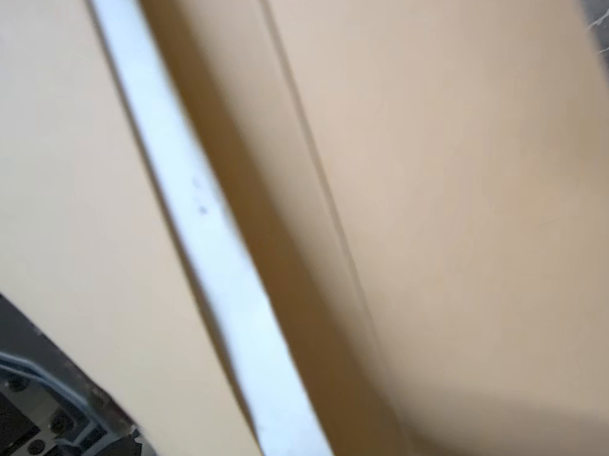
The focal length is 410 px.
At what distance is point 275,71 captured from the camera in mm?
52

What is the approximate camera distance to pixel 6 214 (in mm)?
89

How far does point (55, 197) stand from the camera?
78mm

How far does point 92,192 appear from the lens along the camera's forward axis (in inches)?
2.85

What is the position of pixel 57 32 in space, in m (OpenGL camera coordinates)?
(-0.032, 0.024, -0.062)

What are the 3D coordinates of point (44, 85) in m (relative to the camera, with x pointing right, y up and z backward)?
(-0.037, 0.019, -0.067)

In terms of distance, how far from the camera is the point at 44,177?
7.7 centimetres

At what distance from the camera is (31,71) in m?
0.07

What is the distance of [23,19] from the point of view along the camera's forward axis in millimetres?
65

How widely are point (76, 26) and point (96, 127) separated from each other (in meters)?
0.01

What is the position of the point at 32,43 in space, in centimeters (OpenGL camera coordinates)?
(-3.7, 2.4, -6.6)

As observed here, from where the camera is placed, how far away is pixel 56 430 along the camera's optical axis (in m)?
0.15

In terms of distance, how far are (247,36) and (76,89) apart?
2.8 centimetres

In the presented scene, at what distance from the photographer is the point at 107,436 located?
14.9cm
